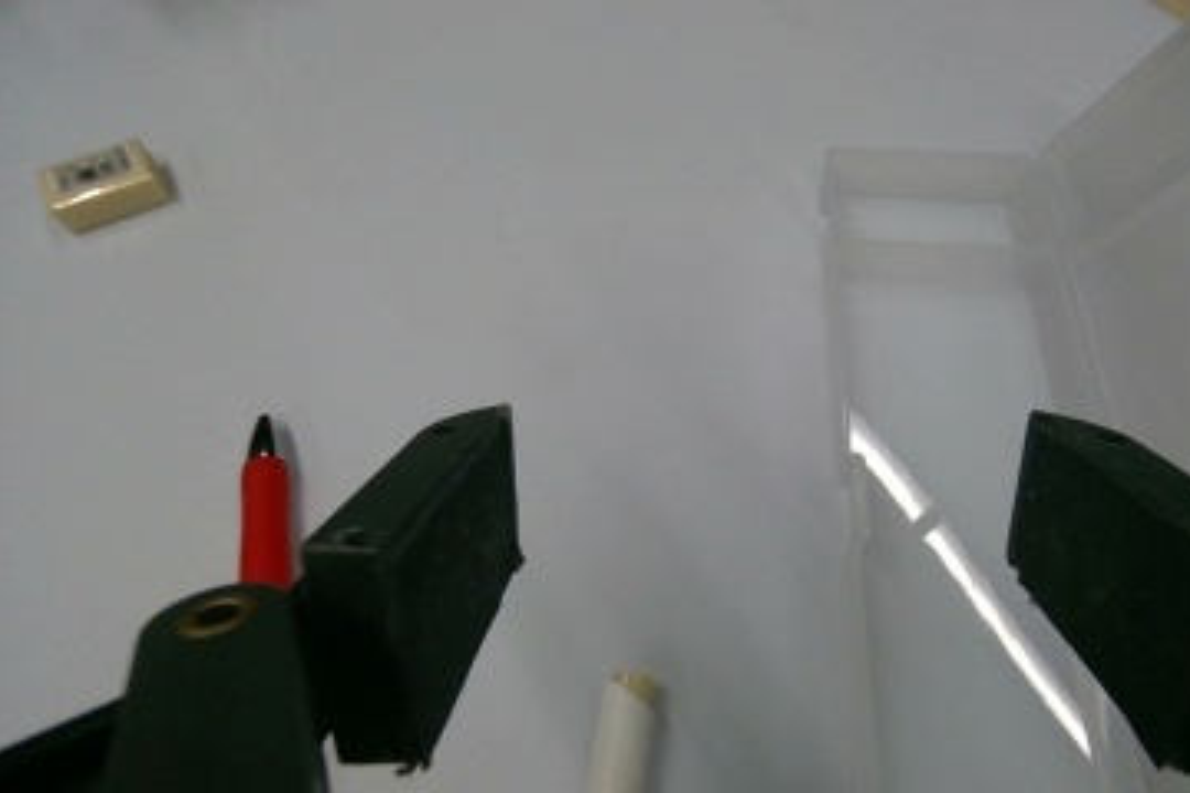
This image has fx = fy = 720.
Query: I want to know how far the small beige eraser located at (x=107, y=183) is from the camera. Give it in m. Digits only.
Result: 0.243
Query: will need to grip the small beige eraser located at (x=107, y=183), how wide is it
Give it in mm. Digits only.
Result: 24
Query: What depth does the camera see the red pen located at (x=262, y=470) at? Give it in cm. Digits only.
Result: 19.3
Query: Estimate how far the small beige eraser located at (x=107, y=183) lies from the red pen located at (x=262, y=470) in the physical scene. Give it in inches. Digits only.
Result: 5.3
